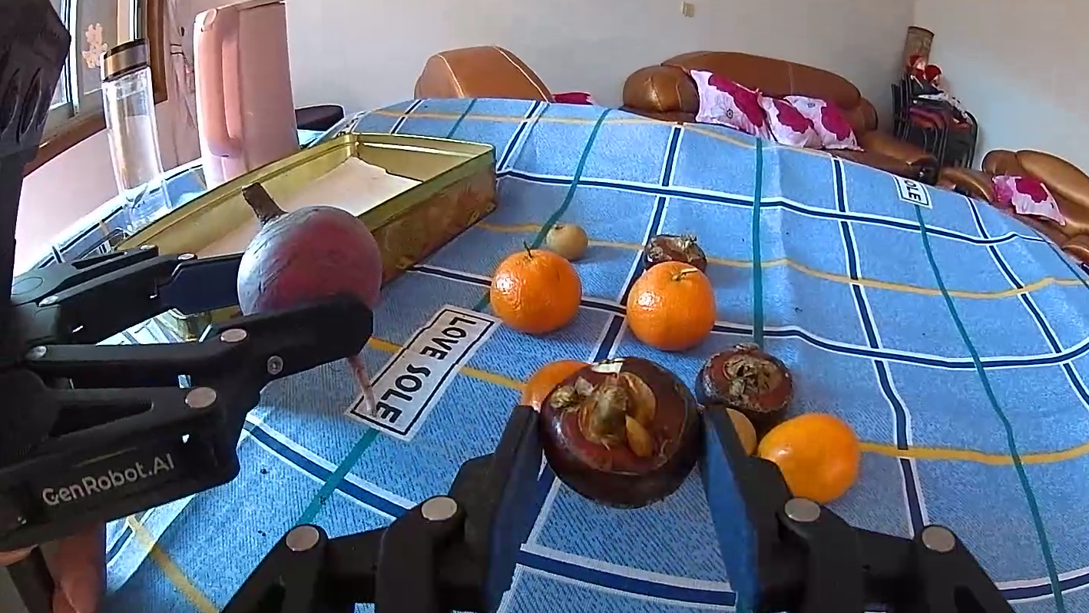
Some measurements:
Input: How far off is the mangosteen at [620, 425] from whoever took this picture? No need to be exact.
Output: approximately 11cm
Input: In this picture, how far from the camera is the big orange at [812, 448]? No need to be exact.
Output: approximately 15cm
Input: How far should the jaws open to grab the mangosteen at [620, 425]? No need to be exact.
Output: approximately 4cm
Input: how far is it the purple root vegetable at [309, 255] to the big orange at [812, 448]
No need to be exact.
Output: approximately 18cm
